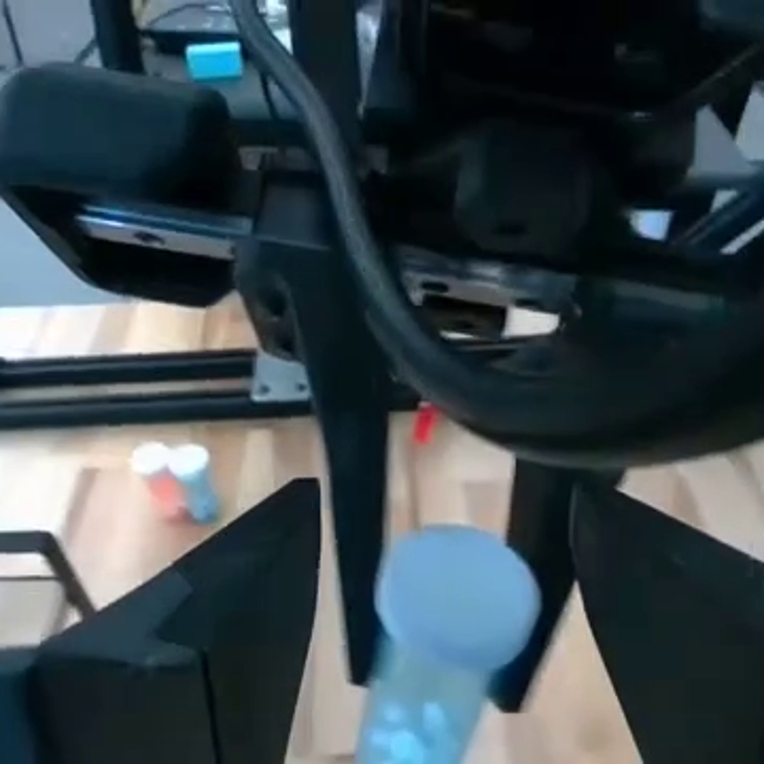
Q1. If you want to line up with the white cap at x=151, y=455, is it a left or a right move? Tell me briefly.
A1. Going by the photo, left.

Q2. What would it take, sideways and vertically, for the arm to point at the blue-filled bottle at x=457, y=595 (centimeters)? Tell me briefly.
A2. Go 0.2 cm to the right and 1.5 cm down.

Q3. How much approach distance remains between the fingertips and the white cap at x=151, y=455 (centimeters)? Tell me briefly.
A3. It's 34.4 cm.

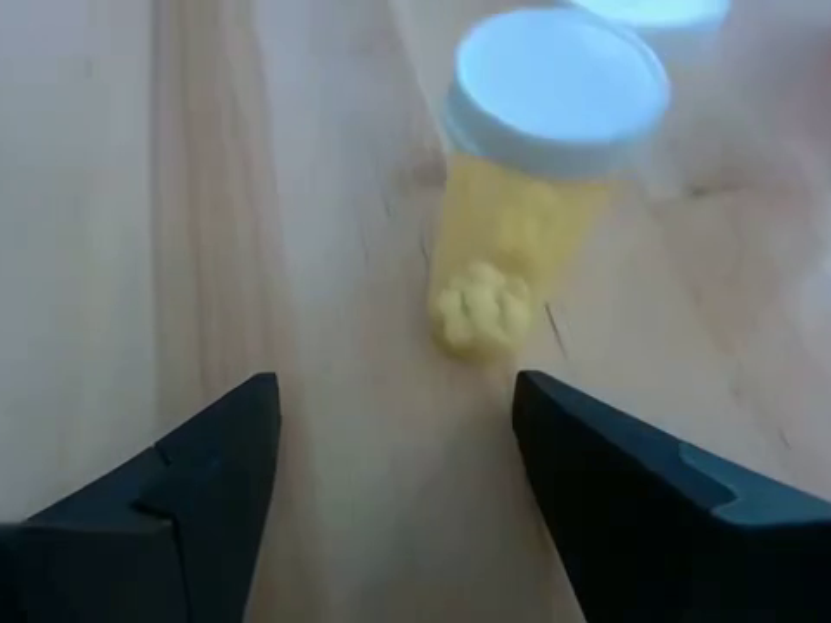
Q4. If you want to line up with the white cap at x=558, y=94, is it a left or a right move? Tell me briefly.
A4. Going by the photo, right.

